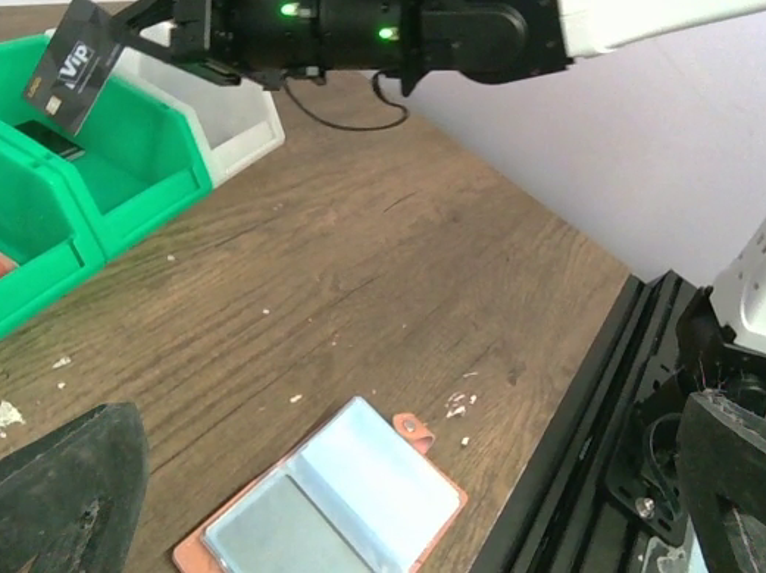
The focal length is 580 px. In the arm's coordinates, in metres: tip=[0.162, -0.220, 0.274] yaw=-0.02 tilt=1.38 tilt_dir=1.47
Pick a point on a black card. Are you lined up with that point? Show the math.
Black card: at (65, 87)
Spot straight below the gripper: below the image
Error right in the image ≈ -0.192 m
Error up in the image ≈ 0.316 m
Image right, in the arm's axes = (cos(yaw), sin(yaw)) = (cos(-0.02), sin(-0.02)) = (1.000, -0.020)
Image up, in the arm's axes = (-sin(yaw), cos(yaw)) = (0.020, 1.000)
Move = error right × image right + error up × image up = -0.192 × (1.000, -0.020) + 0.316 × (0.020, 1.000) = (-0.186, 0.320) m
Goal = tip + move = (0.162, -0.220) + (-0.186, 0.320) = (-0.024, 0.100) m
Length of the move = √((-0.186)² + 0.320²) = 0.370 m
Lined up (within 0.02 m)? 0.370 ≥ 0.02, so no
